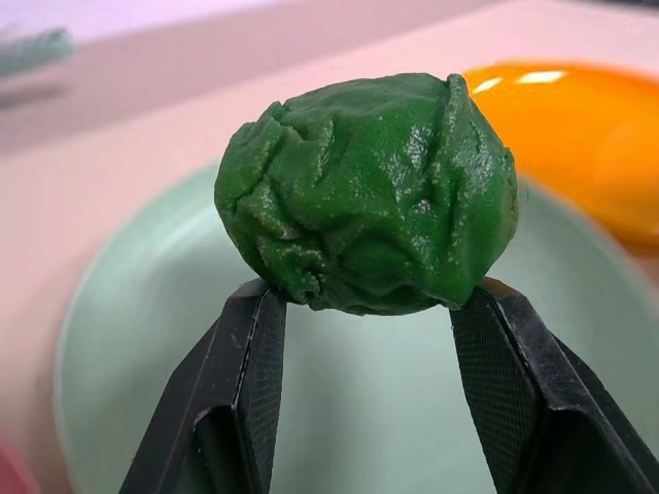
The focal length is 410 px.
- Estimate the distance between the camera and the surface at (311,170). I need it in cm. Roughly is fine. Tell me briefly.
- Estimated at 8 centimeters.
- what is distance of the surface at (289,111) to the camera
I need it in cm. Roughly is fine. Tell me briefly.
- 9 centimeters or so.
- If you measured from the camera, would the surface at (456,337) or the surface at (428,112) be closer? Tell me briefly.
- Pretty sure it's the surface at (428,112).
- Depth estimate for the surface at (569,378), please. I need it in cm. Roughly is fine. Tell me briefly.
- The camera is 6 centimeters from the surface at (569,378).
